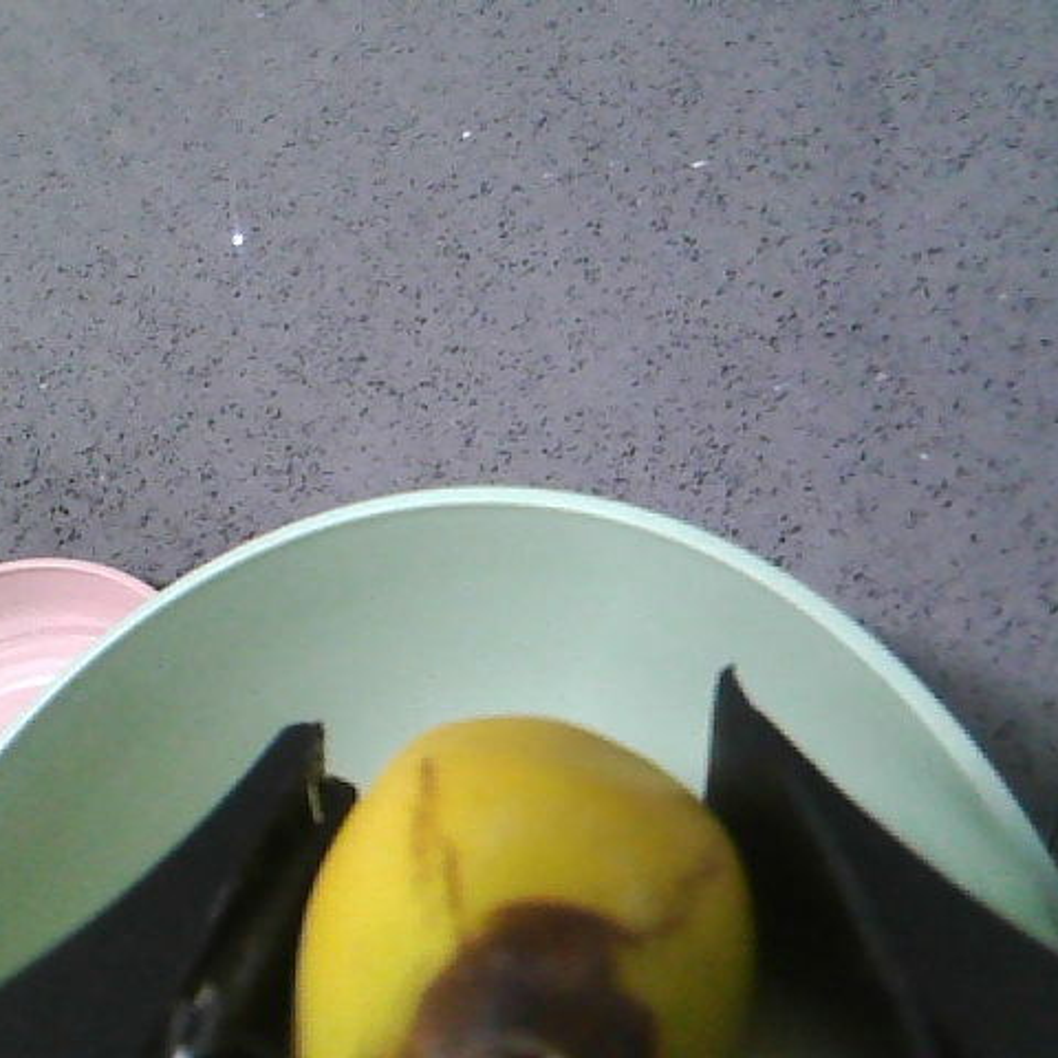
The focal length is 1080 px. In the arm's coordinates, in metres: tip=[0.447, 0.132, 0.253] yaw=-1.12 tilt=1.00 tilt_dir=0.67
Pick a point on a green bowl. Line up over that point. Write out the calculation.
Green bowl: pixel (382, 618)
Spot straight below the gripper: (532, 801)
Gap right in the image: about -0.053 m
Gap up in the image: about 0.066 m
Image right, in the arm's axes = (cos(yaw), sin(yaw)) = (cos(-1.12), sin(-1.12)) = (0.436, -0.900)
Image up, in the arm's axes = (-sin(yaw), cos(yaw)) = (0.900, 0.436)
Move = gap right * image right + gap up * image up = -0.053 * (0.436, -0.900) + 0.066 * (0.900, 0.436) = (0.036, 0.076) m
Target = tip + move = (0.447, 0.132) + (0.036, 0.076) = (0.483, 0.208) m
Distance to move = sqrt(0.036^2 + 0.076^2) = 0.084 m
Lined up before the move (within 0.02 m)? 0.084 >= 0.02, so no
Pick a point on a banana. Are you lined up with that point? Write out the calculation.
Banana: pixel (527, 893)
Spot straight below the gripper: (532, 801)
Gap right in the image: about 0.011 m
Gap up in the image: about -0.020 m
Image right, in the arm's axes = (cos(yaw), sin(yaw)) = (cos(-1.12), sin(-1.12)) = (0.436, -0.900)
Image up, in the arm's axes = (-sin(yaw), cos(yaw)) = (0.900, 0.436)
Move = gap right * image right + gap up * image up = 0.011 * (0.436, -0.900) + (-0.020) * (0.900, 0.436) = (-0.013, -0.019) m
Target = tip + move = (0.447, 0.132) + (-0.013, -0.019) = (0.434, 0.113) m
Distance to move = sqrt((-0.013)^2 + (-0.019)^2) = 0.023 m
Lined up (within 0.02 m)? 0.023 >= 0.02, so no
